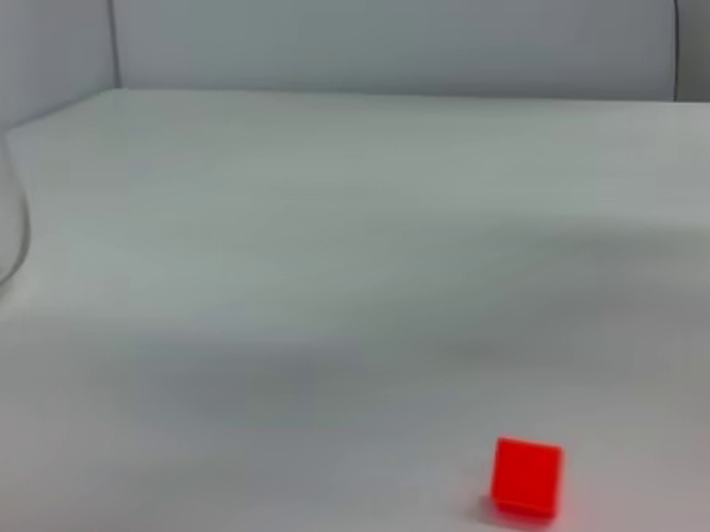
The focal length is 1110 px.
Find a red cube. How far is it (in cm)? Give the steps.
Location: (525, 488)
Opposite edges: (522, 514), (532, 443)
Apparent span = √((532 - 522)² + (514 - 443)²) = 72 px
Real span ≈ 1.8 cm
Depth = focal length · real span / apparent span = 1110 · 1.8 / 72 = 27.8 cm
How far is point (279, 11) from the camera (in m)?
0.80
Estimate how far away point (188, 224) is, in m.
0.53
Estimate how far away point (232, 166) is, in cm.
61.8
